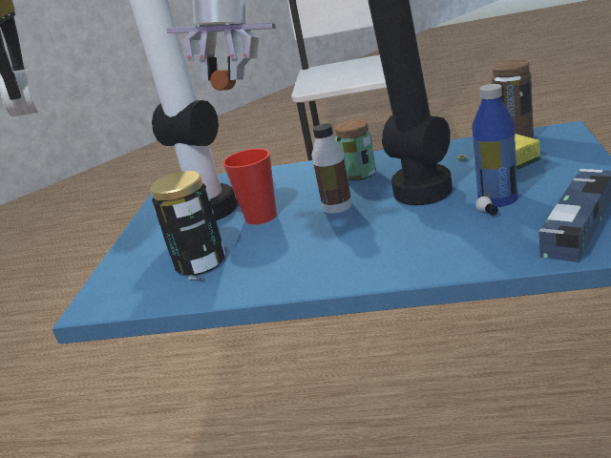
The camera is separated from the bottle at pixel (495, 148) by 933 mm.
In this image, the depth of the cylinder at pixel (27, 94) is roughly 798 mm.
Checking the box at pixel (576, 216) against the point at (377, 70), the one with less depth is the box at pixel (576, 216).
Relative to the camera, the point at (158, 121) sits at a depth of 1076 mm.
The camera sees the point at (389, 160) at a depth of 1219 mm.
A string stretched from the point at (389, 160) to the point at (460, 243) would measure 355 mm.
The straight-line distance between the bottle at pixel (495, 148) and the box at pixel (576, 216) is 160 mm.
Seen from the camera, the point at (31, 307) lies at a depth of 2312 mm.
